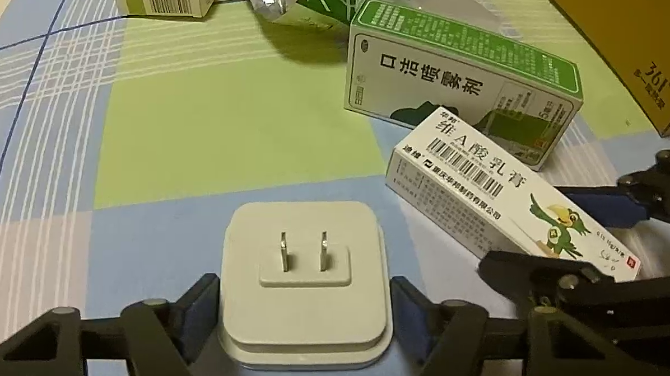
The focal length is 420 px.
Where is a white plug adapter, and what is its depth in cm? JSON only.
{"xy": [304, 290], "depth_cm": 13.4}
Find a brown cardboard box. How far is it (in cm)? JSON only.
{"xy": [634, 8], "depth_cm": 21.4}
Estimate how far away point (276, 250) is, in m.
0.140
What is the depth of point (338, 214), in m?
0.151
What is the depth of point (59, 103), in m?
0.232
